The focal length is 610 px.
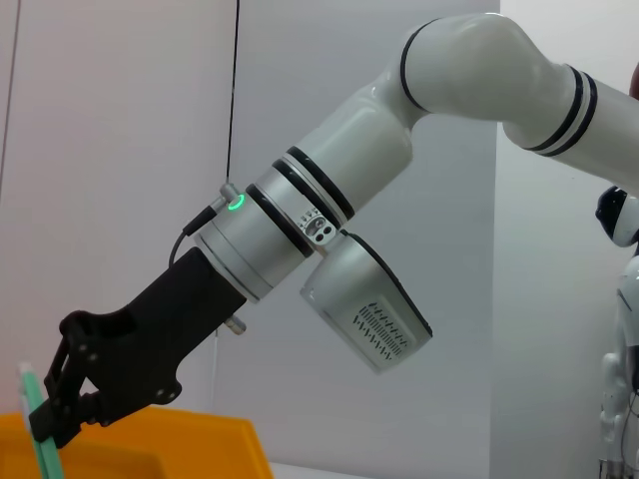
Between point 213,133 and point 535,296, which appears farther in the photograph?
point 535,296

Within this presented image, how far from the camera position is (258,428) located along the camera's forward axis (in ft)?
2.918

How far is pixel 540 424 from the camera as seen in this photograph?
2.324 metres

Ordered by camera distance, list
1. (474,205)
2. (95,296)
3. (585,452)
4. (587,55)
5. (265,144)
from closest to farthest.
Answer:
(95,296) → (474,205) → (265,144) → (585,452) → (587,55)

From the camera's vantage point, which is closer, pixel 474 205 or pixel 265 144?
pixel 474 205

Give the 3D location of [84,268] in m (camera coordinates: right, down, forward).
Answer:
(-0.247, 0.029, 0.663)

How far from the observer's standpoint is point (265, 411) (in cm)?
88.9

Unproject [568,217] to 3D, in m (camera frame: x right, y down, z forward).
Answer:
(0.984, -0.097, 2.360)

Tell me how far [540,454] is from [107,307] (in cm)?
208.3

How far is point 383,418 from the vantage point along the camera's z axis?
0.833 m

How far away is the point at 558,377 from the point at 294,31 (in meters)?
1.880

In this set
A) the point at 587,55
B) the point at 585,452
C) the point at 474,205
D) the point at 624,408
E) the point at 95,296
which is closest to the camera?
the point at 95,296

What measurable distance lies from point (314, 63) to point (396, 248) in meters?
0.309

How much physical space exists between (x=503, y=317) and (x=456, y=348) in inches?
66.21

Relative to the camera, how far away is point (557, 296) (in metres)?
2.342

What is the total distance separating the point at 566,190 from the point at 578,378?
2.356ft

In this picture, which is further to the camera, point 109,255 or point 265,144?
point 265,144

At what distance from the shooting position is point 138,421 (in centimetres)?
58.0

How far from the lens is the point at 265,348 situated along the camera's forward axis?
89.8cm

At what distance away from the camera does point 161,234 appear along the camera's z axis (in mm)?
791

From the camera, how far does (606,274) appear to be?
90.31 inches

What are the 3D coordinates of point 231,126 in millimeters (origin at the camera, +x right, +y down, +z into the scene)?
(-128, -182, 951)

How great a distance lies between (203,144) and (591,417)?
1979 millimetres
